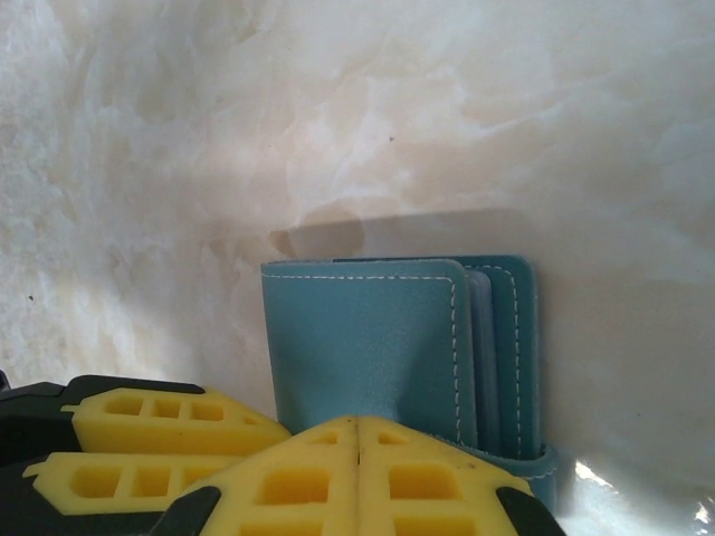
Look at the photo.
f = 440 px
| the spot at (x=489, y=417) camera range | 3.8 in |
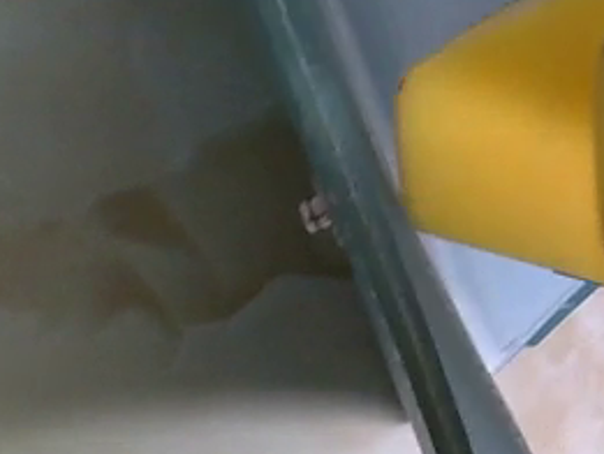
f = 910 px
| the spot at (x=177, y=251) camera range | 5.1 in |
